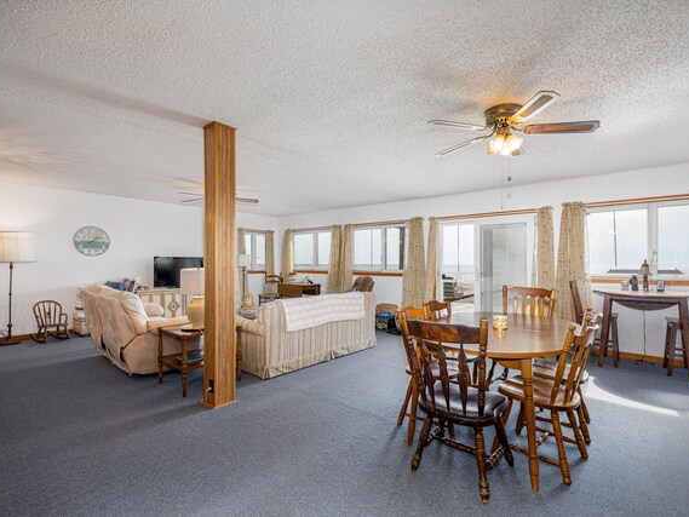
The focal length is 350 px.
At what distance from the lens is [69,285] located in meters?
6.30

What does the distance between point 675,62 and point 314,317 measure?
150 inches

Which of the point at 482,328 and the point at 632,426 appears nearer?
the point at 482,328

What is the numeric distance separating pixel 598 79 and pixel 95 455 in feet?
13.7

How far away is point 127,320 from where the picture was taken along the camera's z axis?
3826 mm

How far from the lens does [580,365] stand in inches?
79.4

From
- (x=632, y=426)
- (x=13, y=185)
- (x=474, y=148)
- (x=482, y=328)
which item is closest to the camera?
(x=482, y=328)

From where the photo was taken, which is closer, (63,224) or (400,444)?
(400,444)

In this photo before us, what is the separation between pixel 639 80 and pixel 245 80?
106 inches

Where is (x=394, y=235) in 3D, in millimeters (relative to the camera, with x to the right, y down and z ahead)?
(1055, -482, 7407)

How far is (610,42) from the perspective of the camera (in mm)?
1934

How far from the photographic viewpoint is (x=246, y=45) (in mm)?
2078

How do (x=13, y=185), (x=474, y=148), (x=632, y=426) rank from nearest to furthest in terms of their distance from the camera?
(x=632, y=426)
(x=474, y=148)
(x=13, y=185)

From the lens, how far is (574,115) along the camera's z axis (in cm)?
292

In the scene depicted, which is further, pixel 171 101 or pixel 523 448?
pixel 171 101

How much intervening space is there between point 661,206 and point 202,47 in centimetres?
557

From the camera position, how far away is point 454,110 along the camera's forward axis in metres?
2.88

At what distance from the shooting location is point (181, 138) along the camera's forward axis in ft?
12.0

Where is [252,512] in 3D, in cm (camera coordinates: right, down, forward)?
(-47, 130, 183)

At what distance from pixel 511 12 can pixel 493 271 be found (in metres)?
4.73

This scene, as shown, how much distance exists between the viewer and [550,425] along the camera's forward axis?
8.86ft

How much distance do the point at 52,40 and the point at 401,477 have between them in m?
3.23

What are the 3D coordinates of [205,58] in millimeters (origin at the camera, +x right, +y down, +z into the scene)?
(-862, -1241, 2233)
